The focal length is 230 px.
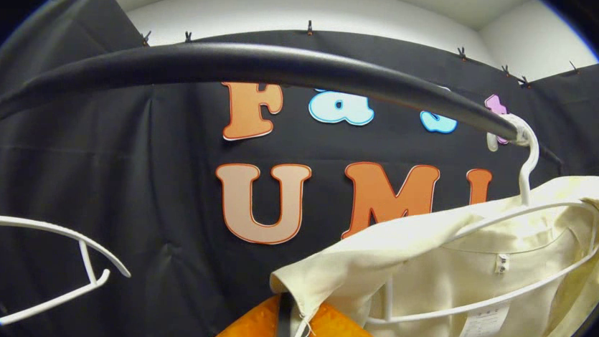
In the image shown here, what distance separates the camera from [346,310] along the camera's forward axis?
0.122m

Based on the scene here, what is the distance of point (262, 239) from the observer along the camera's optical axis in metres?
0.808

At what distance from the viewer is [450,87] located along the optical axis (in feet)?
2.761

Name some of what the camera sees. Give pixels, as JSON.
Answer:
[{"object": "black rail", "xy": [236, 64]}, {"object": "empty white hanger", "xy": [28, 236]}, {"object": "cream garment", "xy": [501, 272]}]

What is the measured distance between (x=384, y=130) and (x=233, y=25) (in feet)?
3.166

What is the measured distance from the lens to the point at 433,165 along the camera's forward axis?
2.566 feet

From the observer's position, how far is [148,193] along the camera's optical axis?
762 millimetres

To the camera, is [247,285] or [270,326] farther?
[247,285]

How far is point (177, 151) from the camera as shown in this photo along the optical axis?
87.9 cm

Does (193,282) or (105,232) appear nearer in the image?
(105,232)

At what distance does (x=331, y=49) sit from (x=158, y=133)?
86.1 cm

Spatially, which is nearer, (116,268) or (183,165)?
(116,268)

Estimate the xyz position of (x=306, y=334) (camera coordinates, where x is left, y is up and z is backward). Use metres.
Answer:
(-0.004, -0.080, -0.073)

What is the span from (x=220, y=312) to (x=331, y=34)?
160.4cm

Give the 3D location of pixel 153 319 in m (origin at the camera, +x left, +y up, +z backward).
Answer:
(0.561, -0.637, -0.554)

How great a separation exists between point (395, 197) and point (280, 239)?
1.487ft

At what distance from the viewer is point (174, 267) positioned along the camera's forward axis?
0.757 m

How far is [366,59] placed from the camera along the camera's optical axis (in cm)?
88.1
